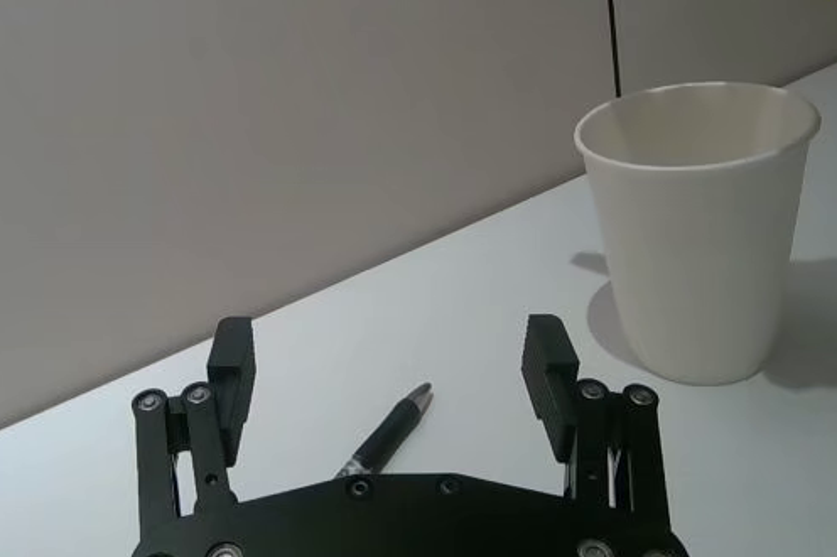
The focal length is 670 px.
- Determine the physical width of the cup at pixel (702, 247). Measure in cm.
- I'd estimate 7.9 cm.
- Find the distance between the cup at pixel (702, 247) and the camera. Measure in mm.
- 254 mm, roughly.
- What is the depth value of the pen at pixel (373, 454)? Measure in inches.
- Maybe 11.3 in.
